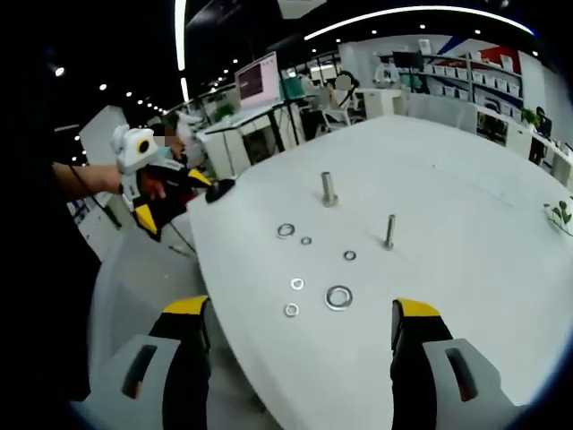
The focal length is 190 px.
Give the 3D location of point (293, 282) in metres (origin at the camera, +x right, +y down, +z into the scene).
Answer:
(0.000, 0.088, 0.255)

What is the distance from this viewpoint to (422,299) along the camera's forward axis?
0.18 meters

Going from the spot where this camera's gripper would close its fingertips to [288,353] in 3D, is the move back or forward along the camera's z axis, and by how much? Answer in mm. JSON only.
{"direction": "forward", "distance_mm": 53}

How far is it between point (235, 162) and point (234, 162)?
0.073 feet

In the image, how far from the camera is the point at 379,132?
67.5 centimetres

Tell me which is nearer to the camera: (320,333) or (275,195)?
(320,333)

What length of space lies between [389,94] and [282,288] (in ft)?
11.58

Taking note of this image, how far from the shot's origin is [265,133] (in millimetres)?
2554

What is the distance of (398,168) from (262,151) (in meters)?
2.57

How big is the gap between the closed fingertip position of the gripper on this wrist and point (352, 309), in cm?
11.3

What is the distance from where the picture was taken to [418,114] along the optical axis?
31.13 inches

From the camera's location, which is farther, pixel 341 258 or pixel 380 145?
pixel 380 145

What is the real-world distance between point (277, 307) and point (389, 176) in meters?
0.38

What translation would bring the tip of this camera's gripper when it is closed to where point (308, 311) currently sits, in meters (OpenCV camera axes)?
(0.015, 0.052, 0.091)

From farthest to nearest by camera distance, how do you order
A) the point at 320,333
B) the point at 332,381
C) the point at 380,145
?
the point at 380,145 > the point at 320,333 > the point at 332,381

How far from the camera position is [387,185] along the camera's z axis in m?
0.38

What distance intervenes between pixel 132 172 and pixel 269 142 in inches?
103.90

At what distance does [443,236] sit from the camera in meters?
0.24

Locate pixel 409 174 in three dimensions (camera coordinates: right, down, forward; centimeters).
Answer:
(28.3, -11.0, 39.2)

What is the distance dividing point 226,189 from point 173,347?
519mm

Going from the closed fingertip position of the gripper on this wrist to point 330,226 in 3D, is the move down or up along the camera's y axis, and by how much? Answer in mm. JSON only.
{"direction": "up", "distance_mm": 50}

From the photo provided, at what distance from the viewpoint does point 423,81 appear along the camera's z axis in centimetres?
207.9

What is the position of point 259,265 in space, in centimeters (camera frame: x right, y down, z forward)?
(-5.4, 7.4, 29.4)

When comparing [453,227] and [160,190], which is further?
[160,190]

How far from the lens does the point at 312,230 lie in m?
0.33

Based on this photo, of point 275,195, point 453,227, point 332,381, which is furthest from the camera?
point 275,195

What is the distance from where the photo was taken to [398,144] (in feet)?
1.78
